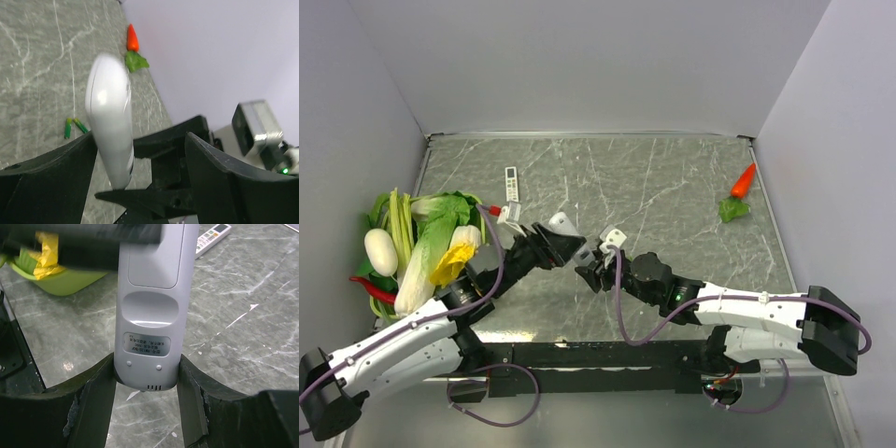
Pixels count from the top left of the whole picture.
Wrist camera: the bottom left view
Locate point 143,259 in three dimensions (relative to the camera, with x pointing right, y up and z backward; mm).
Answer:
(-5, 41, -99)

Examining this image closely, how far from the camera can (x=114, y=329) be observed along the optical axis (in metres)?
0.364

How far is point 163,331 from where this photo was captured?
4.26 inches

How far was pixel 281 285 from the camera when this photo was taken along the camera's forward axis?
406 mm

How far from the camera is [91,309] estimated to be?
15.28 inches

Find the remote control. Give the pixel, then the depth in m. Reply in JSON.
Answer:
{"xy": [149, 316], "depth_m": 0.108}

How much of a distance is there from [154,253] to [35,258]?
33.2 centimetres

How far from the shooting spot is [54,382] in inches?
12.44

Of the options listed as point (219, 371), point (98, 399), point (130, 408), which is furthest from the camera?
point (219, 371)

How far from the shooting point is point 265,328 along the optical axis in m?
0.356

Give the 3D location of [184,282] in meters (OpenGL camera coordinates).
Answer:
(0.017, 0.029, -0.102)

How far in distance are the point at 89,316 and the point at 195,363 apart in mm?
231

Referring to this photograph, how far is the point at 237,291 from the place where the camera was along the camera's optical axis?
0.402 meters

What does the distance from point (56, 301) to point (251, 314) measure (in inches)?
16.36

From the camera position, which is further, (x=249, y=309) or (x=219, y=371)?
(x=249, y=309)

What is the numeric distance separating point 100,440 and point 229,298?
379mm

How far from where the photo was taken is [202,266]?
0.440 m

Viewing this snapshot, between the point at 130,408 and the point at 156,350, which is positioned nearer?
the point at 156,350
